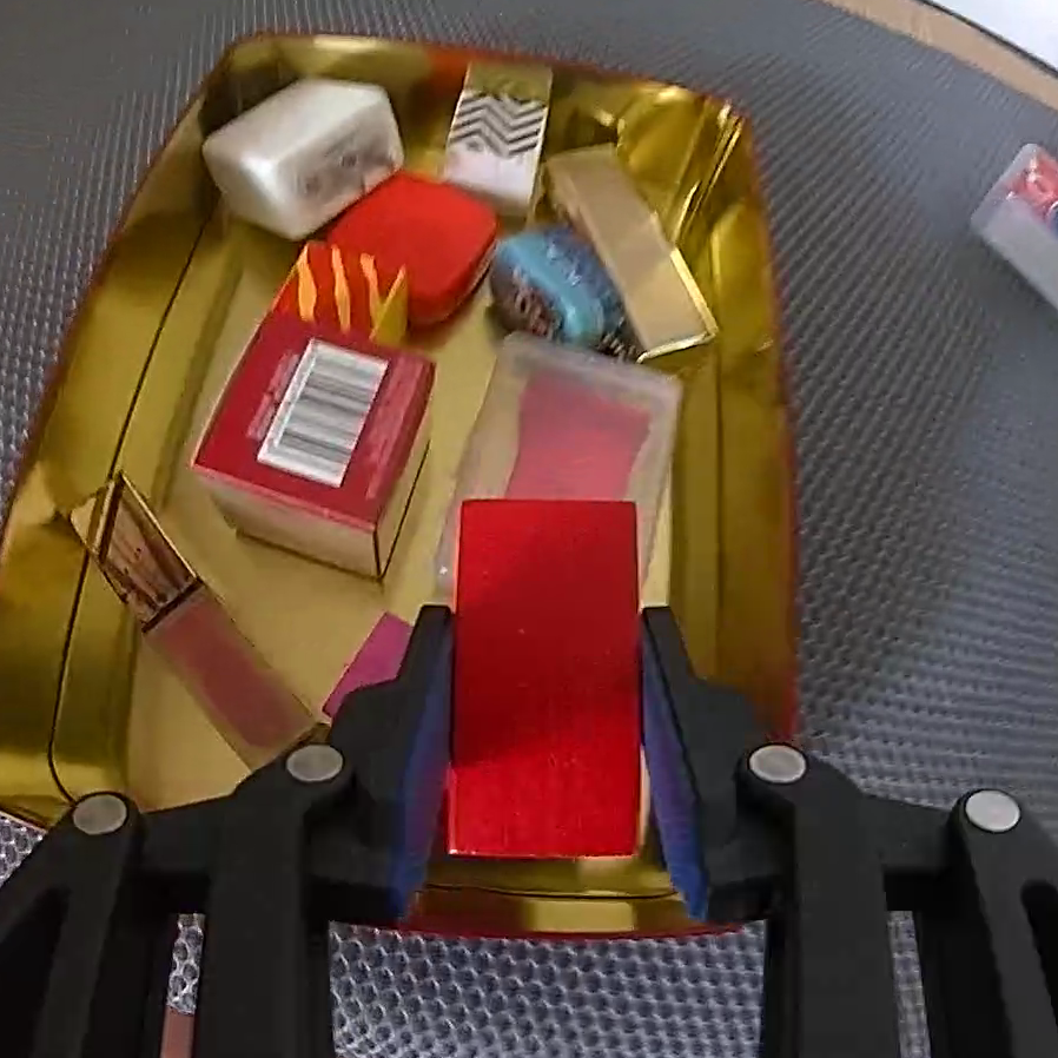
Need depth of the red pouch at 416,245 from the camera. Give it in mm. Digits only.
215
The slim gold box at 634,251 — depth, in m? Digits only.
0.222
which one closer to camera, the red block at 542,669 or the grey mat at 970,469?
red block
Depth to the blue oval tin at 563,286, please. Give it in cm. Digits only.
20.4
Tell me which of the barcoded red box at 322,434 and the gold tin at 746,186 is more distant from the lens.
gold tin
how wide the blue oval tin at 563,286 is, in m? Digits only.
0.036
